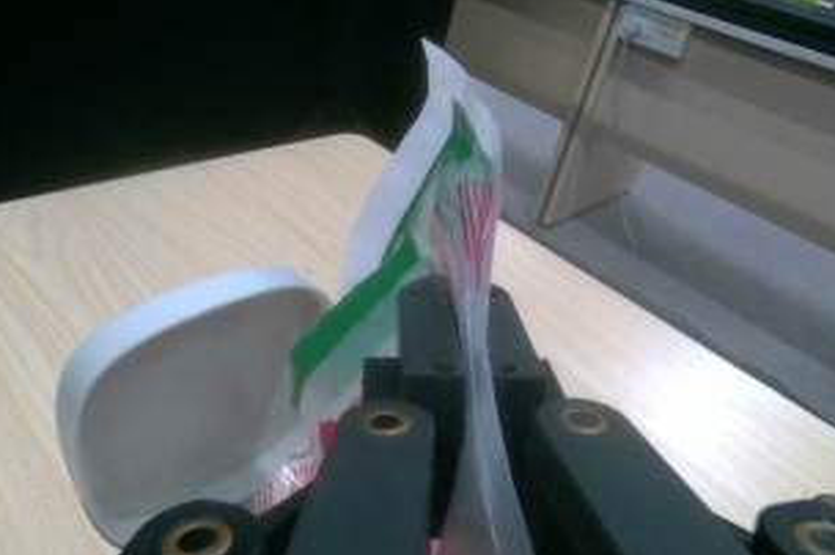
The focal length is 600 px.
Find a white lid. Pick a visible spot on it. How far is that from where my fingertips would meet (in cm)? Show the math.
Where the fingertips would meet: at (439, 317), depth ≈ 11.2 cm
White lid: at (179, 429), depth ≈ 15.5 cm
Forward = object depth - fingertip depth = 15.5 - 11.2 = 4.3 cm
Right of the fingertips ≈ -6.4 cm
Down from the fingertips ≈ 3.2 cm
Distance = sqrt(forward^2 + right^2 + down^2) = sqrt(4.3^2 + (-6.4)^2 + 3.2^2) = 8.3 cm
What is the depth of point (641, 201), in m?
2.16
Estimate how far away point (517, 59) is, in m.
1.73
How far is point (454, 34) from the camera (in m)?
1.86
